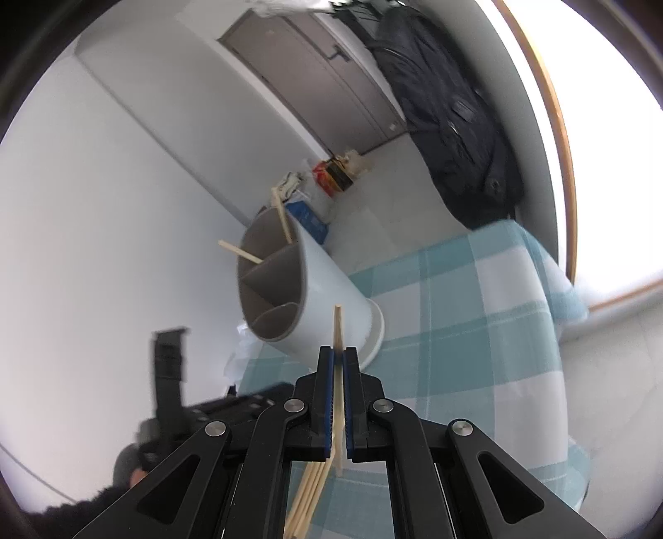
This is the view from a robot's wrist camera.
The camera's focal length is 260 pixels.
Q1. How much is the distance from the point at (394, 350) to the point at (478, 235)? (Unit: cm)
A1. 18.0cm

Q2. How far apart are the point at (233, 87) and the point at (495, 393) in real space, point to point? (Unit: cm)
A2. 258.1cm

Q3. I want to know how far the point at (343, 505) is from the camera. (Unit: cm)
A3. 17.8cm

